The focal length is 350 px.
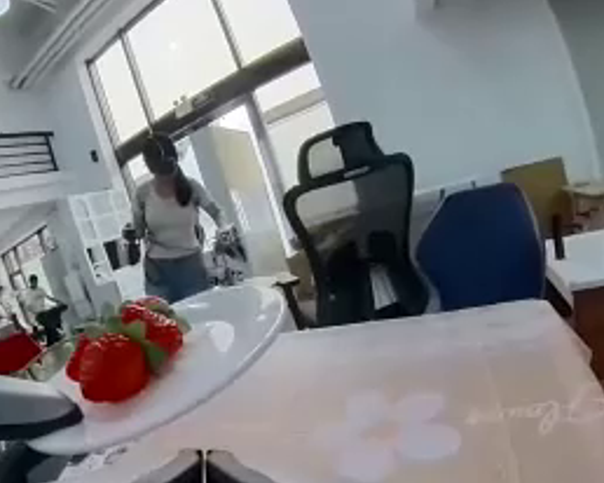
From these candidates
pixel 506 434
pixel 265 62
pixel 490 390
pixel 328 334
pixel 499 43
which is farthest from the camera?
pixel 265 62

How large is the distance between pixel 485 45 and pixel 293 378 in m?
3.793

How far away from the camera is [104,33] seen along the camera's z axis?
4503 mm

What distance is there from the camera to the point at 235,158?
11.725ft

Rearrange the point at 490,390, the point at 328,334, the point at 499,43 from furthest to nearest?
1. the point at 499,43
2. the point at 328,334
3. the point at 490,390

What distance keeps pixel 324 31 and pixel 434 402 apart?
402.5 centimetres

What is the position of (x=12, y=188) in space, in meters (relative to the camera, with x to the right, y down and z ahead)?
(-4.243, -0.913, 4.117)

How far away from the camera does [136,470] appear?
388 millimetres

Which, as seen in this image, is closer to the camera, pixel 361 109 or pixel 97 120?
pixel 361 109

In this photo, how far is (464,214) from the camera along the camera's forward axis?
3.868 ft

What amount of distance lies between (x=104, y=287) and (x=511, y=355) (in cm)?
409.3

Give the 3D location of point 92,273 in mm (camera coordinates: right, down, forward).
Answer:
(-2424, 345, 3603)

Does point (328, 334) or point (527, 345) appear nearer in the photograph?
point (527, 345)

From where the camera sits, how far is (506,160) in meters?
3.324

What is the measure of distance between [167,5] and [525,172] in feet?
16.366

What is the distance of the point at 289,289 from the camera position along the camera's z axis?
1.511 m

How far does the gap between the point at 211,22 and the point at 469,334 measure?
510.4 centimetres

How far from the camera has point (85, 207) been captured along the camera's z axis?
3699mm

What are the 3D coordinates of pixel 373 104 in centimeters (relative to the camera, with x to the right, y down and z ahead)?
(76.2, -139.4, 363.5)

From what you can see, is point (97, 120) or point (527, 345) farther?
point (97, 120)

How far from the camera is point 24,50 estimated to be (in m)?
4.626

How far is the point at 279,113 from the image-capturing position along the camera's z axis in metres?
4.426

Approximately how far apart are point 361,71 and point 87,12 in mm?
3975
